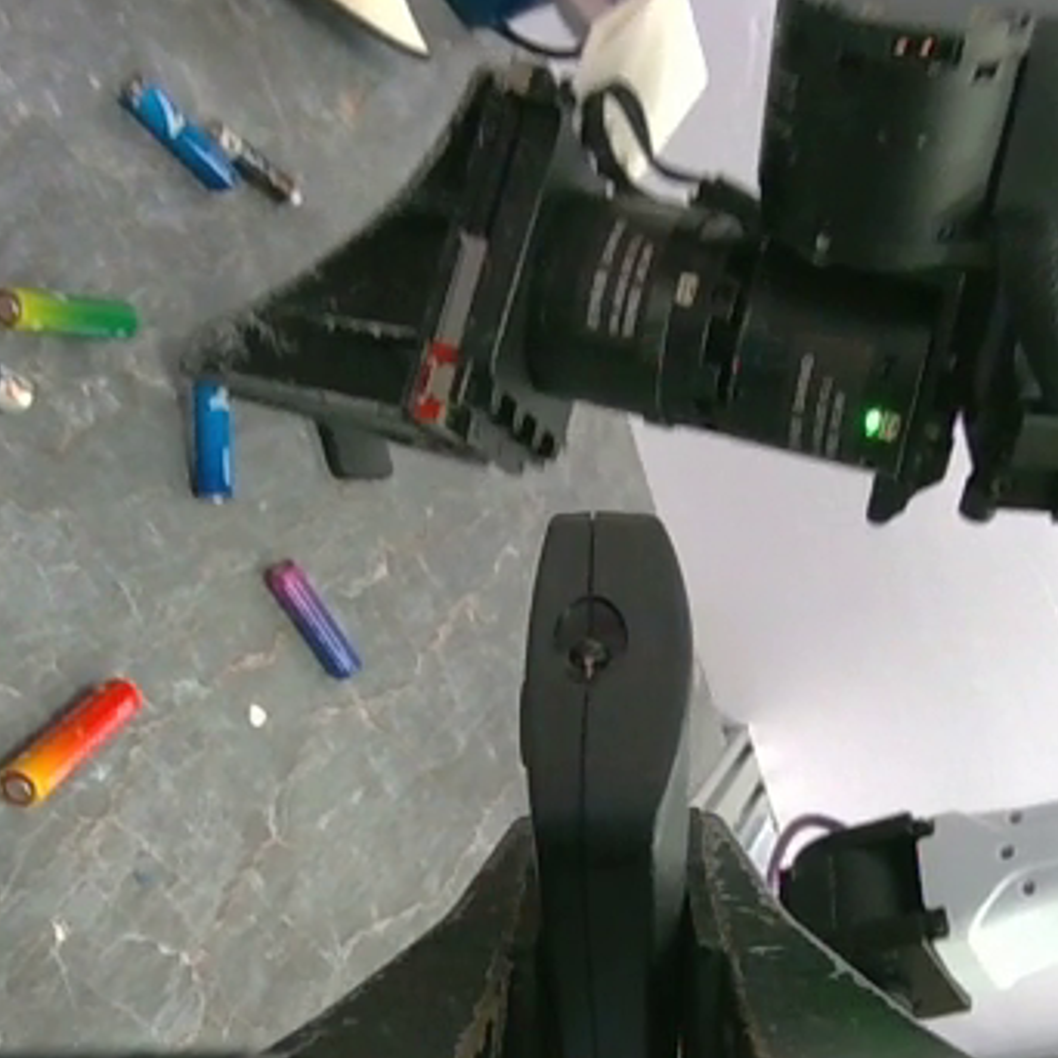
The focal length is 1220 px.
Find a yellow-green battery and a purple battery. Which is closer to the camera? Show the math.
Yellow-green battery: pixel (32, 310), depth ~ 29.8 cm
Purple battery: pixel (286, 576), depth ~ 37.6 cm
Compare the depths: 29.8 < 37.6
Closer: yellow-green battery
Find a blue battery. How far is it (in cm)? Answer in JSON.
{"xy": [146, 103], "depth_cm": 36.4}
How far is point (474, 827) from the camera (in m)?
0.466
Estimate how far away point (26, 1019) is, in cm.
26.0
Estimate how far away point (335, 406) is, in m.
0.336
